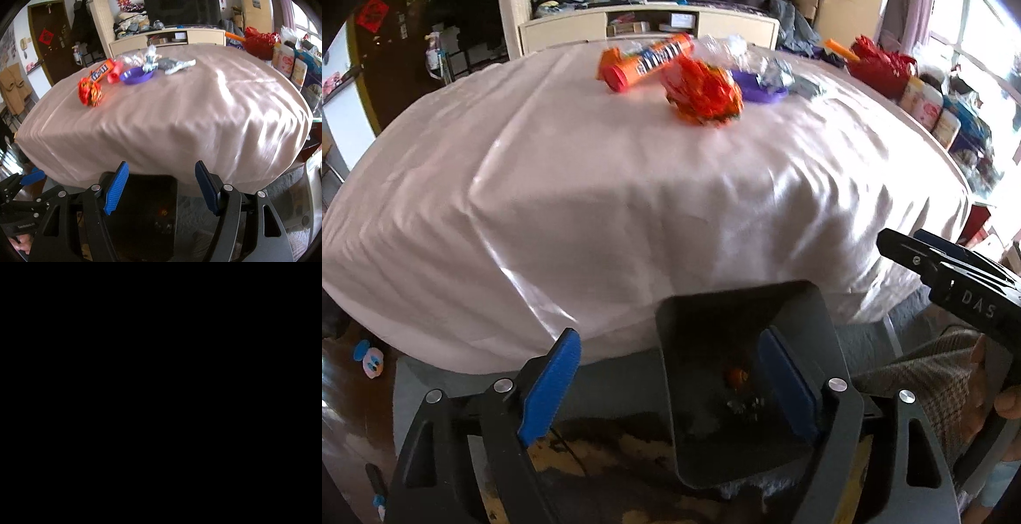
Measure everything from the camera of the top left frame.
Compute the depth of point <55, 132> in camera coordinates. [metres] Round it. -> roughly 0.18 m
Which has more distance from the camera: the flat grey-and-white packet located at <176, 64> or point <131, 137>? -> the flat grey-and-white packet located at <176, 64>
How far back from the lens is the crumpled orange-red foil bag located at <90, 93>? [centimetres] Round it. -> roughly 17 cm
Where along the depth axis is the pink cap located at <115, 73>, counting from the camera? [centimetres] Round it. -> roughly 24 cm
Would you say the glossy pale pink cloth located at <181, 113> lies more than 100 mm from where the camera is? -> yes
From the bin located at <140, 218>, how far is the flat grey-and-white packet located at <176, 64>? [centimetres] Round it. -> roughly 30 cm
